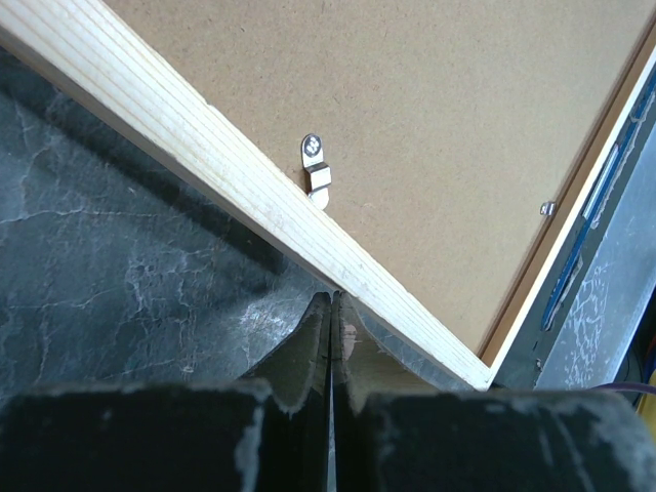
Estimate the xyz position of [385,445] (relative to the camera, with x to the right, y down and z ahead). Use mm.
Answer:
(4, 14, 31)

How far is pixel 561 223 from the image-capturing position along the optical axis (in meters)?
0.28

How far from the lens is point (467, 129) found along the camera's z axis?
0.621 ft

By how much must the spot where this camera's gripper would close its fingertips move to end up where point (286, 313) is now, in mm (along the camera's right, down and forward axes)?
(-16, 5, 8)

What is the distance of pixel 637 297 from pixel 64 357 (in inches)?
29.10

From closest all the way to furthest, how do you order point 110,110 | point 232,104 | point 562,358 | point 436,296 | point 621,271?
point 110,110
point 232,104
point 436,296
point 562,358
point 621,271

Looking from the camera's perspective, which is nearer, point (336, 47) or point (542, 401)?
point (542, 401)

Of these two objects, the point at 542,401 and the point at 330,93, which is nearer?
the point at 542,401

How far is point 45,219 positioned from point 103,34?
4.4 centimetres

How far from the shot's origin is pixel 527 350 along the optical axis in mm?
349

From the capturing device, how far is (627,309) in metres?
0.61

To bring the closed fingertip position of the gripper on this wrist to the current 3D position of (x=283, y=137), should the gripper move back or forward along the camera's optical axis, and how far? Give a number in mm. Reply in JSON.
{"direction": "back", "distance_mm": 23}

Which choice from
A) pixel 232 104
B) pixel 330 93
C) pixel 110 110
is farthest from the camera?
pixel 330 93

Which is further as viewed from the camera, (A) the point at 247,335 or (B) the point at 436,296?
(B) the point at 436,296

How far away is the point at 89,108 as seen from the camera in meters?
0.08

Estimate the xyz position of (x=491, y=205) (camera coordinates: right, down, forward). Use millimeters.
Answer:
(83, -20, 222)

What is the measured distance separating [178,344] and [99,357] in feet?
0.07

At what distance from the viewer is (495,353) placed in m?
0.26

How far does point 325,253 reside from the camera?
133 mm

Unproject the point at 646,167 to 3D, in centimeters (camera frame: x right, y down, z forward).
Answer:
(32.9, -8.1, 44.7)

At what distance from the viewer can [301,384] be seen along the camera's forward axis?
76 mm

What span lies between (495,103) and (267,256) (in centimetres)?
12.9

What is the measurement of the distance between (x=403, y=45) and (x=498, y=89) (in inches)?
2.77

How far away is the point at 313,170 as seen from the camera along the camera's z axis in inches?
5.32

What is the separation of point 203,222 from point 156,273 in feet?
0.06

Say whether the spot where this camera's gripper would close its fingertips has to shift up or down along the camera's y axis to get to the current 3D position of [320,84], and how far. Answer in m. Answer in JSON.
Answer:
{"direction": "up", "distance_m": 0.067}

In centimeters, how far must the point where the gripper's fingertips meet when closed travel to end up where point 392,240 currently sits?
4.1
